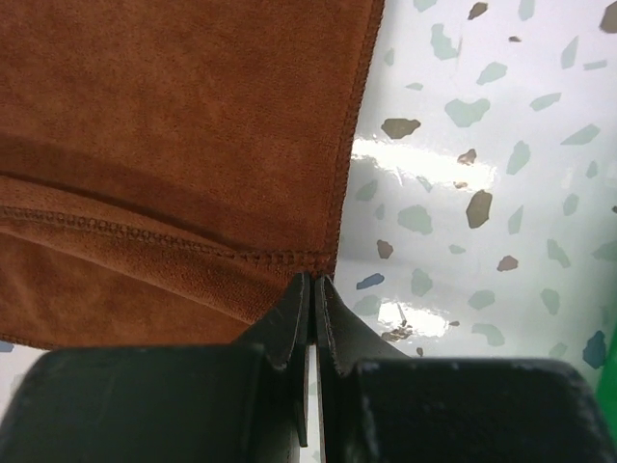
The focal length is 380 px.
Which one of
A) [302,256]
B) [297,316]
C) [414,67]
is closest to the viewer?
[297,316]

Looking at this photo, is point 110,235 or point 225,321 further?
point 225,321

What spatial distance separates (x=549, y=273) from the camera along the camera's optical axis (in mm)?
203

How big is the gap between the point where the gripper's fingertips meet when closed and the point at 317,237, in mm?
46

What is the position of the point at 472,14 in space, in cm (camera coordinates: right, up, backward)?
(7.8, 11.1, -18.8)

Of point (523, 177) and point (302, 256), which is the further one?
point (523, 177)

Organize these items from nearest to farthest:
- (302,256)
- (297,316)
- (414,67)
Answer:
1. (297,316)
2. (302,256)
3. (414,67)

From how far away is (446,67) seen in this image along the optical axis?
7.57 inches

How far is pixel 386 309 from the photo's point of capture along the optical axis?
21.4 cm

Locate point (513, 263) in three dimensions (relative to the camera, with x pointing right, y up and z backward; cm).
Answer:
(10.7, -1.4, -20.4)

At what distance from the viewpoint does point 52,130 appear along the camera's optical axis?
0.676 ft

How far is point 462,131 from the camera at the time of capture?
19.6 centimetres

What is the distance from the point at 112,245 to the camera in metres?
0.183

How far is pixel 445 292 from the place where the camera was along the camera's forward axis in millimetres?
210

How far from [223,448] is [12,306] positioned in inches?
10.61

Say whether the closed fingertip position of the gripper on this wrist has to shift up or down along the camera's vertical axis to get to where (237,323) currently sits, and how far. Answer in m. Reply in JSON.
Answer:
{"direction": "down", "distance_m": 0.030}

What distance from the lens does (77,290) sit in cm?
22.4

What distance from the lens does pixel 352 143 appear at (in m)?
0.190

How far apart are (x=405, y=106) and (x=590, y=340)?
0.163 meters

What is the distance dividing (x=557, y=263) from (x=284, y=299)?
166mm

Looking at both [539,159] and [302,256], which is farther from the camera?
[539,159]

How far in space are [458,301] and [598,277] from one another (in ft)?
0.244

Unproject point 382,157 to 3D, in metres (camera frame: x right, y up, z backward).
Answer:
(0.035, 0.042, -0.202)

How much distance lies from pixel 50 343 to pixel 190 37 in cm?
19.9

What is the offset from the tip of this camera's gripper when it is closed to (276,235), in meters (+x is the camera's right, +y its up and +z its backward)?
(-0.019, 0.019, -0.047)

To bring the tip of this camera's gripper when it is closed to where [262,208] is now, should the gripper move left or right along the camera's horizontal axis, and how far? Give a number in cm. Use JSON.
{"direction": "left", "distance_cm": 2.6}

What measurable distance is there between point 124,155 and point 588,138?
0.796 ft
